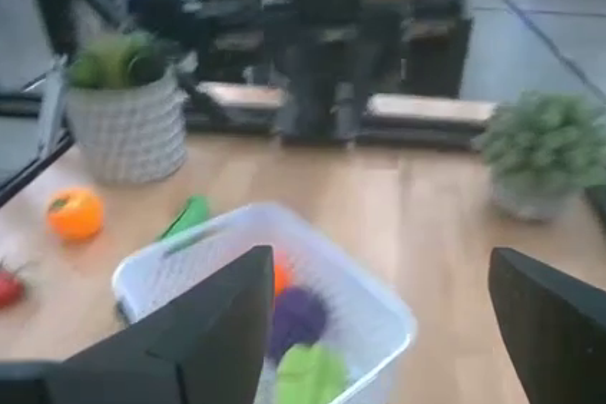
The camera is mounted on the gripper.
1. Is the red fruit located at x=3, y=290 further left than the gripper is? Answer yes or no.
Yes.
2. Side of the potted plant located at x=543, y=145 with respect to the end effector: left or right?
right
